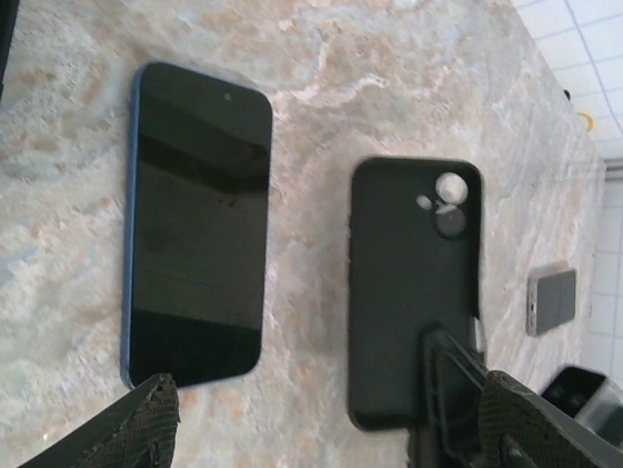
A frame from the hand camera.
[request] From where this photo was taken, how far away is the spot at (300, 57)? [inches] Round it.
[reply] 10 inches
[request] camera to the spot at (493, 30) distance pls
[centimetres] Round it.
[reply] 43 centimetres
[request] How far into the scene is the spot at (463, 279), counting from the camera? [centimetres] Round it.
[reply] 24 centimetres
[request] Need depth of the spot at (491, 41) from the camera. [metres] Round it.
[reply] 0.43 metres
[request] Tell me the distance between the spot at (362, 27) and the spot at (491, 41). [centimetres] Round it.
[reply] 20 centimetres
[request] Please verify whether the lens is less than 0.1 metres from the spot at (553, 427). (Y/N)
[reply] Y
